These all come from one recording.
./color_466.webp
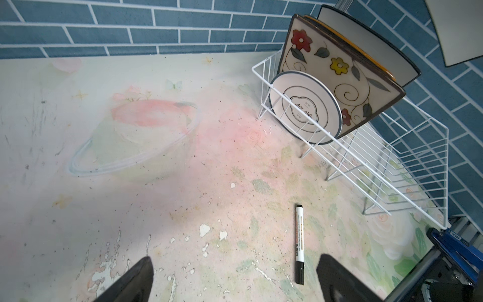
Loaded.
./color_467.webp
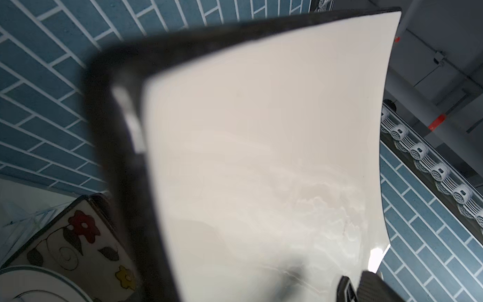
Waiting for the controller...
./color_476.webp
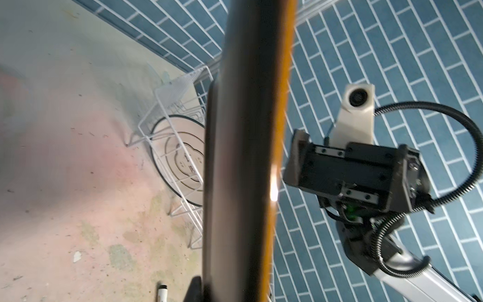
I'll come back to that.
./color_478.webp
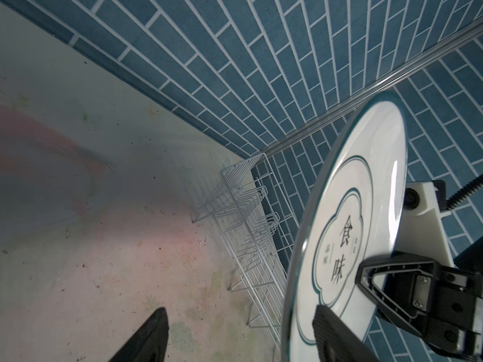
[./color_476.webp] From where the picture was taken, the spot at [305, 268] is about 78 cm away.
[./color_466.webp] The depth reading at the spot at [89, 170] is 30 cm.
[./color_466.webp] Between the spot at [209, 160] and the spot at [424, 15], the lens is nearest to the spot at [209, 160].
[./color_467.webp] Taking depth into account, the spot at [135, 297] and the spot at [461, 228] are 87 cm apart.
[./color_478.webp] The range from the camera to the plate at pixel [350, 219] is 13 cm.
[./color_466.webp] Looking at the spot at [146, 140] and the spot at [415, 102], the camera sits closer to the spot at [146, 140].
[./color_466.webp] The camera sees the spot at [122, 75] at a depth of 41 cm.
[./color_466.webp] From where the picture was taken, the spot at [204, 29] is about 49 cm away.
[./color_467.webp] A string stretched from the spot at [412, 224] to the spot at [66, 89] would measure 89 cm.
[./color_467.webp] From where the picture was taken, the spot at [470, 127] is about 205 cm away.
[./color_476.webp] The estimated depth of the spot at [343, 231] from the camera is 35 cm.
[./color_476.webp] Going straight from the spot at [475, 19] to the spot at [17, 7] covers 99 cm.
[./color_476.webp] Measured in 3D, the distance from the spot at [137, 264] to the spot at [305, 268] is 60 cm.
